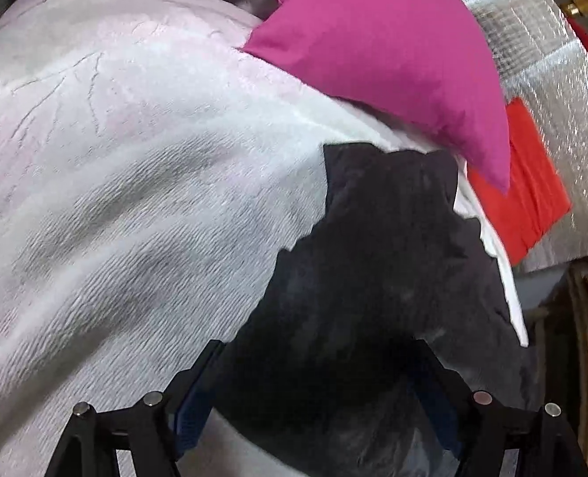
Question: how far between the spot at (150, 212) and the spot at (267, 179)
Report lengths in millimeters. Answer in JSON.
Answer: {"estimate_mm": 77}

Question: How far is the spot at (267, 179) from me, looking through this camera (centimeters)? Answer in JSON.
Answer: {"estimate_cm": 17.4}

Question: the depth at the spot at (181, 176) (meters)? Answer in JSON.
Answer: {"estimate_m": 0.146}

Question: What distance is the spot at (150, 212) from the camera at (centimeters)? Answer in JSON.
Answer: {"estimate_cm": 12.9}

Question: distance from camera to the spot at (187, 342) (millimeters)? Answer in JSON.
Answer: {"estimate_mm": 112}

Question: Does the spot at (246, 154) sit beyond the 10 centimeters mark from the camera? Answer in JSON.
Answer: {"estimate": true}

